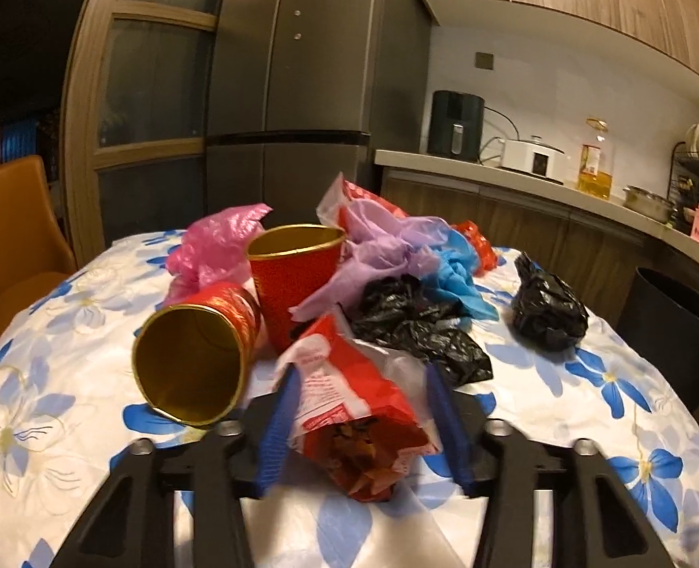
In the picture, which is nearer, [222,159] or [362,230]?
[362,230]

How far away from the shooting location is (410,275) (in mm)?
211

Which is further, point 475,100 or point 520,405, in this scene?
point 475,100

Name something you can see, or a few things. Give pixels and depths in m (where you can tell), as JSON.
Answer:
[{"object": "red-and-white snack bag", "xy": [357, 403], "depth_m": 0.102}, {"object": "upright red cup", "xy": [294, 271], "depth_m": 0.189}, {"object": "tipped red cup", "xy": [190, 362], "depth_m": 0.189}, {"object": "flowered tablecloth", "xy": [595, 428], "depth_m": 0.160}, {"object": "orange chair", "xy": [12, 235]}]

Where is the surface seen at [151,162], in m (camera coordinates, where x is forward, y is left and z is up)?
(0.956, 0.773, 0.477)

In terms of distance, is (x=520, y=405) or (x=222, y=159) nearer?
(x=520, y=405)

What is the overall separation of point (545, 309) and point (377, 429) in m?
0.21

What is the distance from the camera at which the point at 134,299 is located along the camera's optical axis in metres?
0.26

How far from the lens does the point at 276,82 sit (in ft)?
2.83

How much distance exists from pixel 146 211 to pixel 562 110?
1848mm

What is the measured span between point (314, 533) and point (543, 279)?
10.44 inches

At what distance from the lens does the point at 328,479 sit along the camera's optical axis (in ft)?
0.44

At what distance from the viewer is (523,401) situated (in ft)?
0.62

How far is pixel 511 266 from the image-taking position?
49.0 cm

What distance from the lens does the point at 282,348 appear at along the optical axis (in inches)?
8.62

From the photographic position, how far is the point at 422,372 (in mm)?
115

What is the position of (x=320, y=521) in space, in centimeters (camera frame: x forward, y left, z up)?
(11.2, 1.5, -11.0)

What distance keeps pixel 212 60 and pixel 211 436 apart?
1.42 metres
